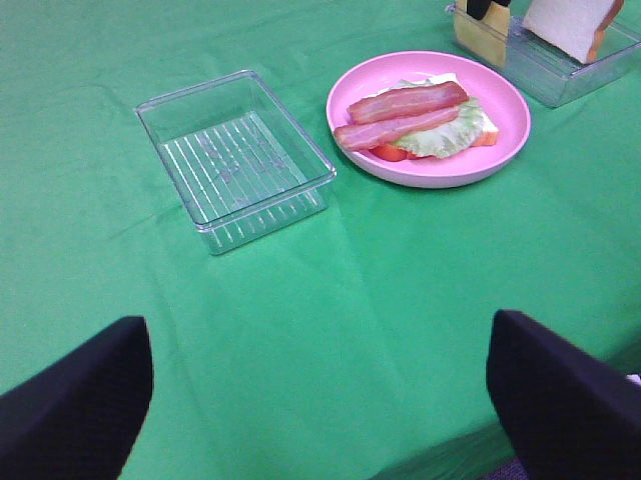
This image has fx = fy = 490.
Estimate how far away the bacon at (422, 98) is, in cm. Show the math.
Actual span ≈ 12.7 cm
Endpoints: (348, 111), (465, 92)
Apparent span = √((465 - 348)² + (111 - 92)²) = 119 px
Depth = focal length · actual span / apparent span = 490 · 12.7 / 119 = 52.3 cm
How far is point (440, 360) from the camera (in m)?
0.37
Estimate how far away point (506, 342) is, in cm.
11.1
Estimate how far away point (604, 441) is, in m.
0.08
